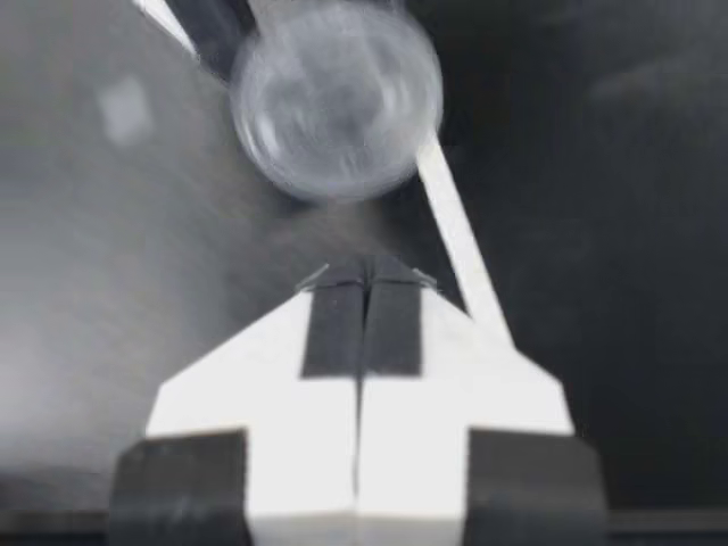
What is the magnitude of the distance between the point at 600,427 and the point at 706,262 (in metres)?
0.056

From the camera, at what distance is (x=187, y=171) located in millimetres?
276

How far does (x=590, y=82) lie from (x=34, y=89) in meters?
0.229

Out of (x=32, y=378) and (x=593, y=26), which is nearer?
(x=593, y=26)

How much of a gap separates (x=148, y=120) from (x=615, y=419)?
20.4 cm

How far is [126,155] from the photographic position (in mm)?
288

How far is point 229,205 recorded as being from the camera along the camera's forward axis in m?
0.267

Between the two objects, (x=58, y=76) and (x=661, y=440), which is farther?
(x=58, y=76)

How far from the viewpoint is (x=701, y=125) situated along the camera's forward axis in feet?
0.700

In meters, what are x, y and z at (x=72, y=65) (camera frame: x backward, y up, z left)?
(-0.305, 0.092, 0.122)

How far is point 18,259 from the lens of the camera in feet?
0.981

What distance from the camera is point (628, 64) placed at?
224 millimetres

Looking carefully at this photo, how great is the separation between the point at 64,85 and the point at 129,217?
7.1 centimetres

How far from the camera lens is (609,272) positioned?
8.46 inches

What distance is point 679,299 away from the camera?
0.207 meters

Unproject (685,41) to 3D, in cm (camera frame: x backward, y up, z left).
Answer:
(-21.9, 7.3, -9.8)

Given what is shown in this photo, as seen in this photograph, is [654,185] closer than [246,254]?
Yes

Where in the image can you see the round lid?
(337,98)
